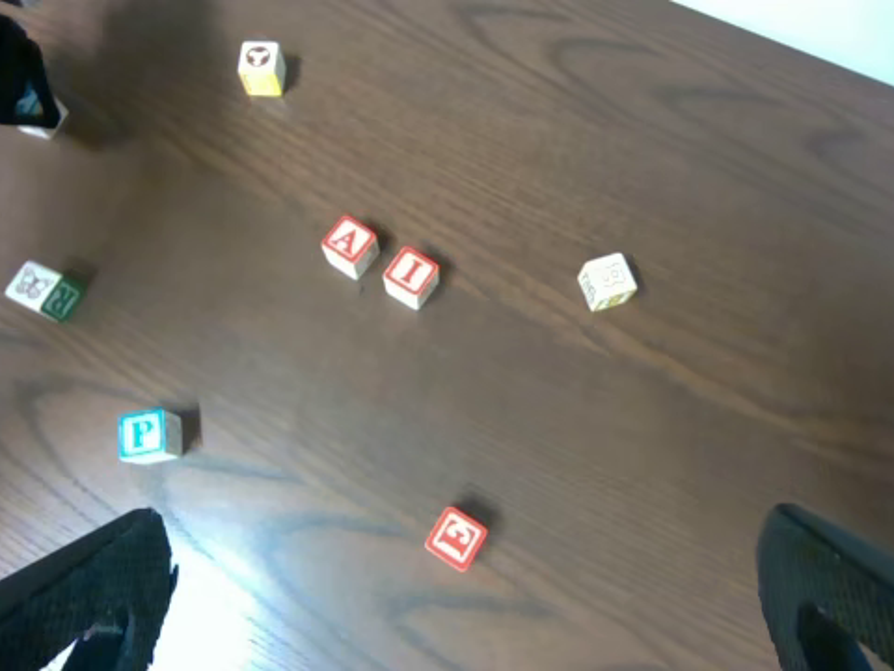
the red-bordered block at <453, 543> width: 3.2 centimeters
depth of the red-bordered block at <453, 543>: 38.3 centimeters
